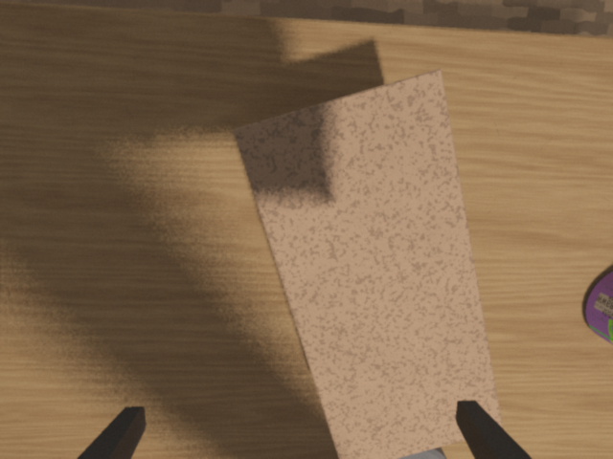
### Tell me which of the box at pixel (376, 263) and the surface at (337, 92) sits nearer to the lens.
That would be the box at pixel (376, 263).

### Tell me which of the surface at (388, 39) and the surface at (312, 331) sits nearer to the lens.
That would be the surface at (312, 331).

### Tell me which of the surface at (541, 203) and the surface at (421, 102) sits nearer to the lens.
That would be the surface at (421, 102).

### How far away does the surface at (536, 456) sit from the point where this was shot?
The depth is 329 mm.

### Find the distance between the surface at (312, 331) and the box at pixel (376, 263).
Straight line: 48 mm.

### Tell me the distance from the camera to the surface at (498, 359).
Maybe 301 mm.

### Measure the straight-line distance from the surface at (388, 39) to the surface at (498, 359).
It comes to 264 mm.

